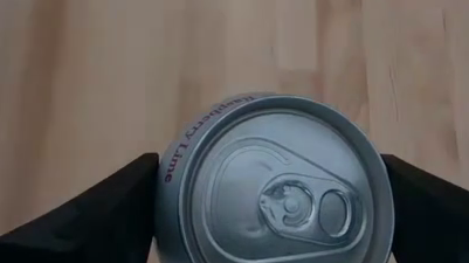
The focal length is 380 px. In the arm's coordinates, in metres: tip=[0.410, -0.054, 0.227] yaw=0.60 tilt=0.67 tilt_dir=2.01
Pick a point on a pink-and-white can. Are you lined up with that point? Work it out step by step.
Pink-and-white can: at (271, 203)
Going straight down, the gripper lands at: (276, 177)
Gap right in the picture ≈ -0.005 m
Gap up in the picture ≈ -0.010 m
Picture right, in the arm's axes = (cos(yaw), sin(yaw)) = (cos(0.60), sin(0.60)) = (0.825, 0.565)
Picture up, in the arm's axes = (-sin(yaw), cos(yaw)) = (-0.565, 0.825)
Move = gap right · picture right + gap up · picture up = -0.005 · (0.825, 0.565) + (-0.010) · (-0.565, 0.825) = (0.002, -0.011) m
New position = tip + move = (0.410, -0.054) + (0.002, -0.011) = (0.412, -0.065) m
Length of the move = √(0.002² + (-0.011)²) = 0.011 m
Lined up (within 0.02 m)? 0.011 < 0.02, so yes
